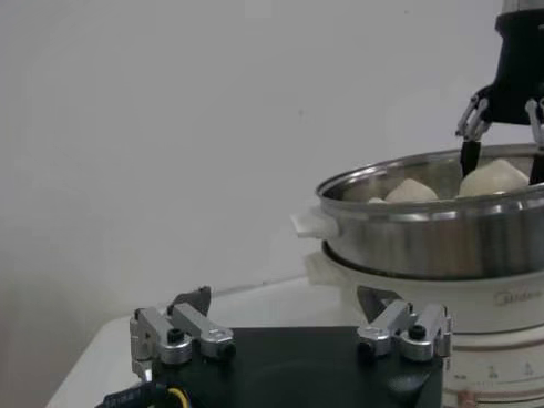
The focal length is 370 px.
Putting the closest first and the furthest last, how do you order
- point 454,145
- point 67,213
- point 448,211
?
point 448,211 → point 67,213 → point 454,145

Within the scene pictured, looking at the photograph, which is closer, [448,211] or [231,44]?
[448,211]

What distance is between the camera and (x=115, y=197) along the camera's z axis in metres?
0.684

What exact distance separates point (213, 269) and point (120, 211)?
8.38 inches

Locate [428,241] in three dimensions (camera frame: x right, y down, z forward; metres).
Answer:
(0.135, 0.032, 0.316)

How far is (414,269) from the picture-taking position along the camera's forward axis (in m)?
0.329

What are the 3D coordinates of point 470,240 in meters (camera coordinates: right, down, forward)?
(0.166, 0.030, 0.305)

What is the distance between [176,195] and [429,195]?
1.457 ft

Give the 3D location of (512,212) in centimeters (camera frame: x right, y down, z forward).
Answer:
(19.5, 0.7, 29.5)

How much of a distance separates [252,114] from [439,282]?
471 millimetres

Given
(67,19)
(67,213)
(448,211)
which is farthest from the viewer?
(67,213)

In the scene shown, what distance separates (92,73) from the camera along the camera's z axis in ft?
2.092

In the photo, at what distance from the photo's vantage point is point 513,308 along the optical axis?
31.5 cm

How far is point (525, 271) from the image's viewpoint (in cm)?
30.4

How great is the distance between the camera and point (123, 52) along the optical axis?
2.089 ft

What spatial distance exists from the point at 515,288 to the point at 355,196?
226 mm

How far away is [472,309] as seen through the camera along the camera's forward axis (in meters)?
0.318

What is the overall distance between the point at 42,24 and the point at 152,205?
359 mm

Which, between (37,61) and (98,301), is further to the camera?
(98,301)

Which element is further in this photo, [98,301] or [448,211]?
[98,301]

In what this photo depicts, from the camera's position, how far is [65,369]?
736 mm

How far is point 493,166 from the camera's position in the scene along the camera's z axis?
1.421 feet

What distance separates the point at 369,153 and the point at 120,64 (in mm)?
491
